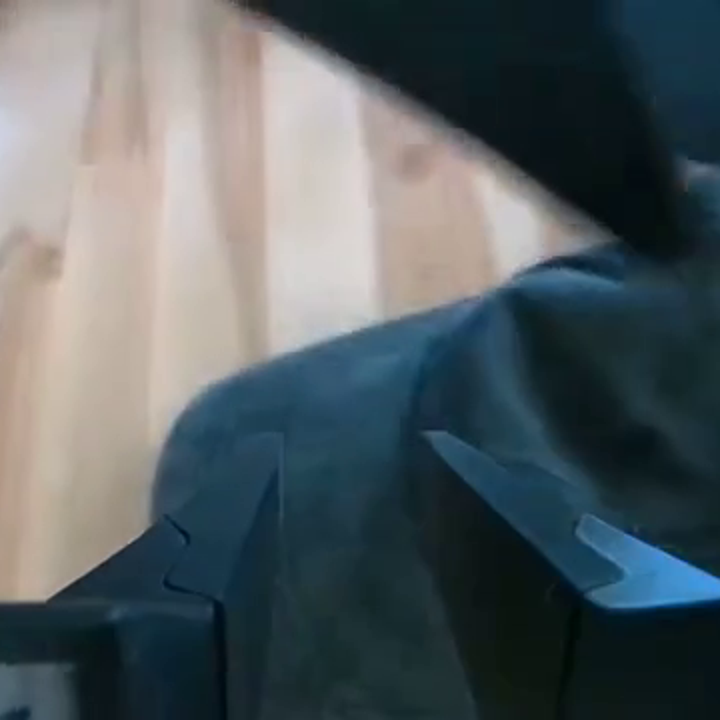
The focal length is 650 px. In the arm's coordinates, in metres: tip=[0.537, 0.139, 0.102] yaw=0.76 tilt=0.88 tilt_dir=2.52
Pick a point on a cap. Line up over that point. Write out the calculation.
Cap: at (625, 403)
Going straight down, the gripper lands at: (411, 581)
Error right in the picture ≈ 0.068 m
Error up in the picture ≈ 0.046 m
Picture right, in the arm's axes = (cos(yaw), sin(yaw)) = (cos(0.76), sin(0.76)) = (0.725, 0.689)
Picture up, in the arm's axes = (-sin(yaw), cos(yaw)) = (-0.689, 0.725)
Move = error right × picture right + error up × picture up = 0.068 × (0.725, 0.689) + 0.046 × (-0.689, 0.725) = (0.018, 0.080) m
Target = tip + move = (0.537, 0.139) + (0.018, 0.080) = (0.555, 0.219) m
Length of the move = √(0.018² + 0.080²) = 0.082 m
Lined up already (within 0.02 m)? 0.082 ≥ 0.02, so no
